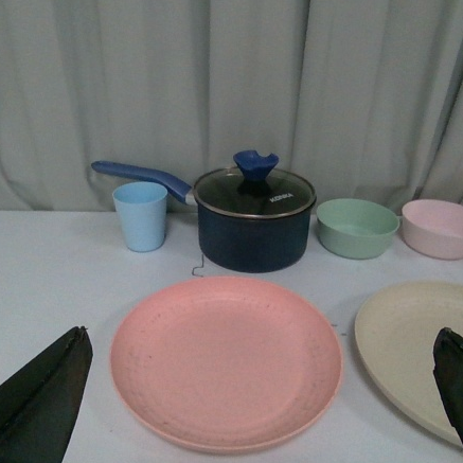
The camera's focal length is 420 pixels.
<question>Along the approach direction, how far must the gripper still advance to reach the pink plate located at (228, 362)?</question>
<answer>Estimated 23.9 cm.</answer>
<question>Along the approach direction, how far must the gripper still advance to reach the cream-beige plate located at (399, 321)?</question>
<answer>Estimated 28.6 cm.</answer>
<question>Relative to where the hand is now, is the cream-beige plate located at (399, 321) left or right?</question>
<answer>My answer: right.</answer>
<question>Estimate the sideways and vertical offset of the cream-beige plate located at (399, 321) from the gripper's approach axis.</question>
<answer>It's 19.9 cm to the right and 24.3 cm down in the gripper's frame.</answer>
